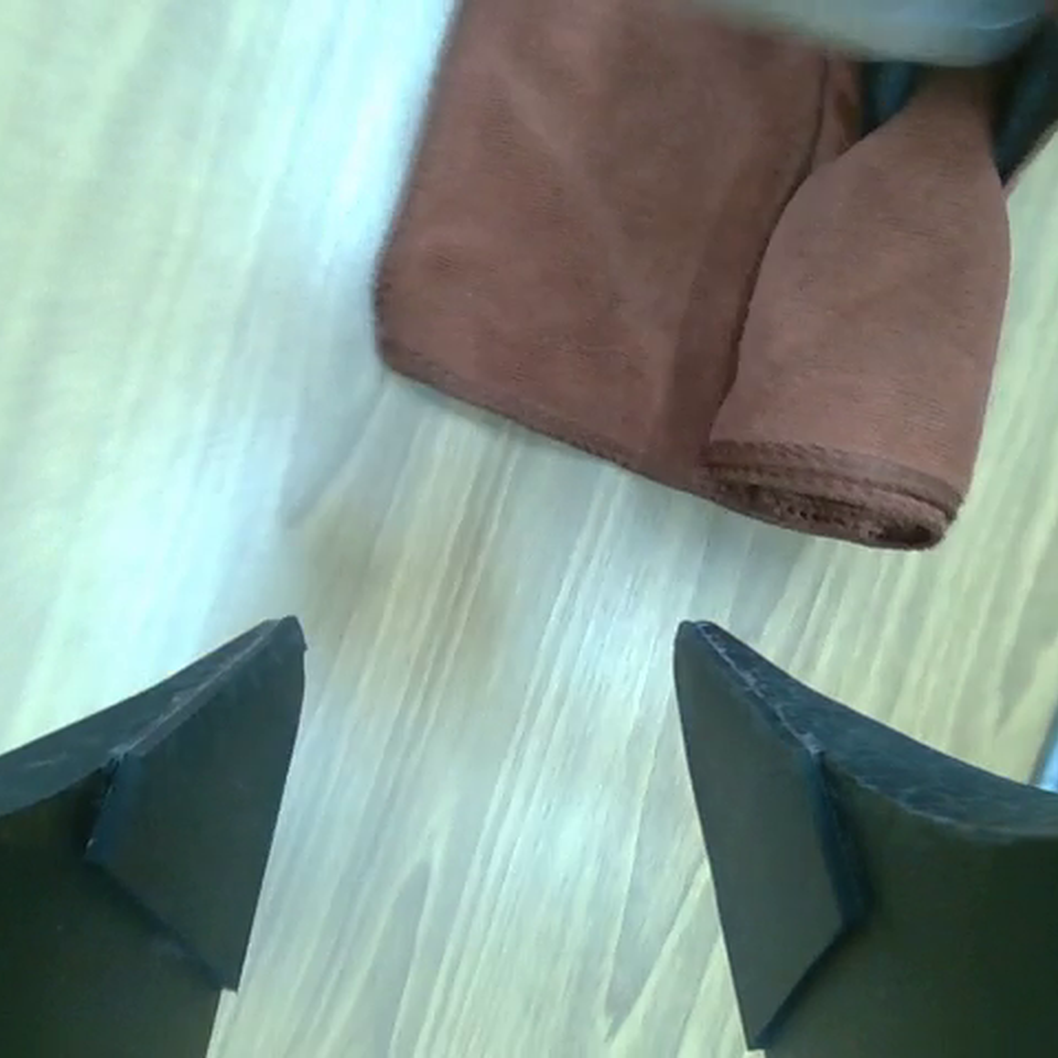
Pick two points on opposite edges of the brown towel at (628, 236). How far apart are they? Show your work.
True span ~ 15.7 cm
Endpoints: (411, 182), (997, 329)
Span in the image = sqrt((997 - 411)**2 + (329 - 182)**2) = 604 px
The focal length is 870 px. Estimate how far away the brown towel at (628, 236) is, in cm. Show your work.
Depth = focal length * true span / span in the image = 870 * 15.7 / 604 = 22.6 cm
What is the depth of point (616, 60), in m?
0.246
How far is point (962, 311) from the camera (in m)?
0.198
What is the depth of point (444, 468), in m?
0.250
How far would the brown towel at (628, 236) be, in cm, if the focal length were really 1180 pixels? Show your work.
Depth = focal length * true span / span in the image = 1180 * 15.7 / 604 = 30.7 cm
